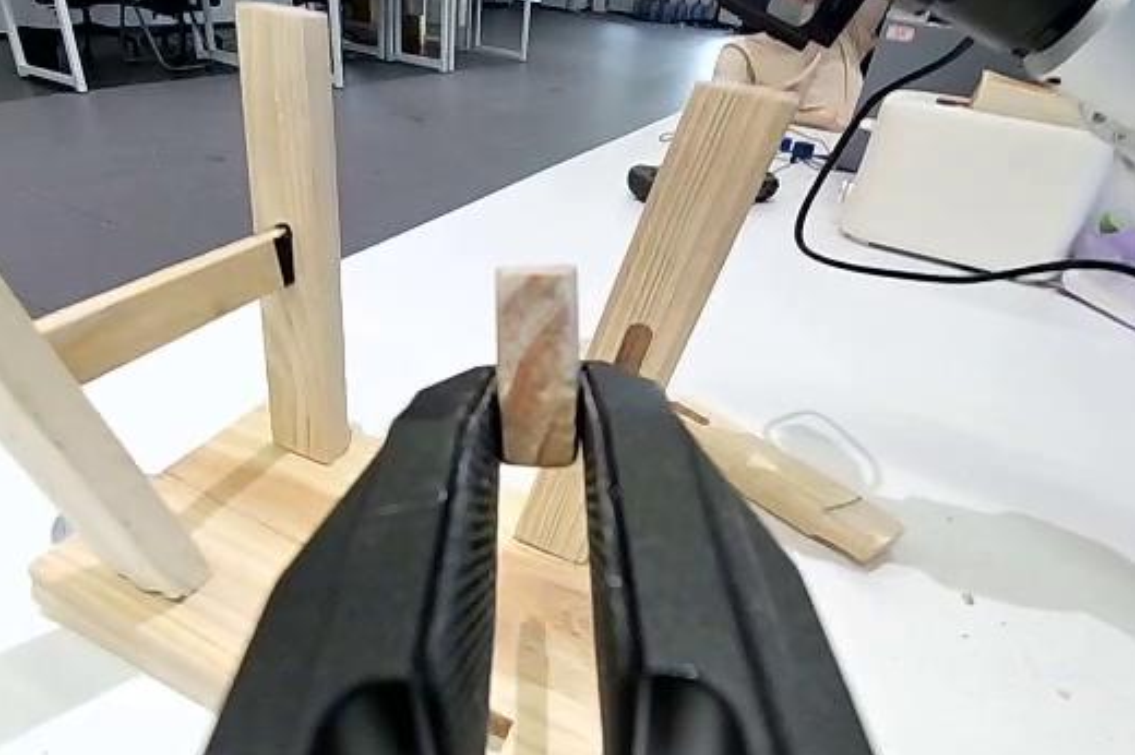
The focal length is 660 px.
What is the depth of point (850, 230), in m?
0.810
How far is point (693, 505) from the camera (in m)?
0.066
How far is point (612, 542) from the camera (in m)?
0.063
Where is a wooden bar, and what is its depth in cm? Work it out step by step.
Location: (116, 326)
Edges: (159, 272), (185, 332)
Size in pixels = √((185 - 159)² + (332 - 272)²) = 65 px
True size ≈ 2.3 cm
Distance = focal length × true size / size in pixels = 660 × 2.3 / 65 = 23.4 cm
